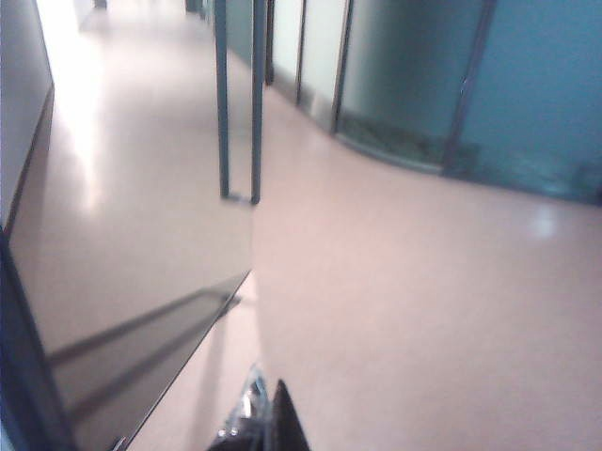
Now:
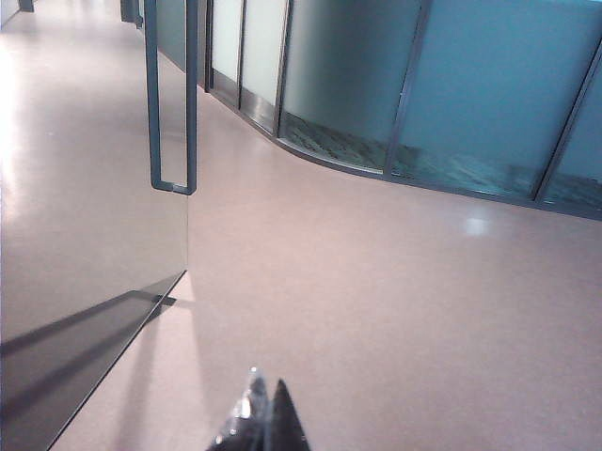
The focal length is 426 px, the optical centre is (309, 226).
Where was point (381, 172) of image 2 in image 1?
[440, 168]
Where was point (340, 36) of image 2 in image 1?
[401, 32]
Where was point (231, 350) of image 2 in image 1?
[291, 350]
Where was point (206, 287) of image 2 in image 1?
[268, 287]
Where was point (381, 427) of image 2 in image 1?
[431, 433]
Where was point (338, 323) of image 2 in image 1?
[392, 327]
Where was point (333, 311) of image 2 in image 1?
[387, 315]
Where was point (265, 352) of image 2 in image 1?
[322, 353]
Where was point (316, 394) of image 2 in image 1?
[370, 396]
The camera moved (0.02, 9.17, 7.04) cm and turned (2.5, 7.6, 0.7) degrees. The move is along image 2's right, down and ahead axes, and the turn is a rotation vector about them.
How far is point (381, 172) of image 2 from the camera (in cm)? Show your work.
Match in image 1: (440, 168)
Lens distortion: small
Corrected for the turn = (440, 168) rotated by (-2.5, -7.6, -0.7) degrees = (379, 187)
Disparity in y = 187 - 172 = 15 px
Pixels from centre = 187 - 226 = -39 px
Depth = (focal length * move down - pixels from centre * move ahead) / disparity = (426 * 9.17 - (-39) * 7.04) / 15 = (3906.42 - (-274.56)) / 15 = 4180.98 / 15 = 278.7 cm
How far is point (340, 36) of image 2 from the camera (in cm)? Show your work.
Match in image 1: (401, 32)
Lens distortion: small
Corrected for the turn = (401, 32) rotated by (-2.5, -7.6, -0.7) degrees = (340, 57)
Disparity in y = 57 - 36 = 21 px
Pixels from centre = 57 - 226 = -169 px
Depth = (focal length * move down - pixels from centre * move ahead) / disparity = (426 * 9.17 - (-169) * 7.04) / 21 = (3906.42 - (-1189.76)) / 21 = 5096.18 / 21 = 242.7 cm
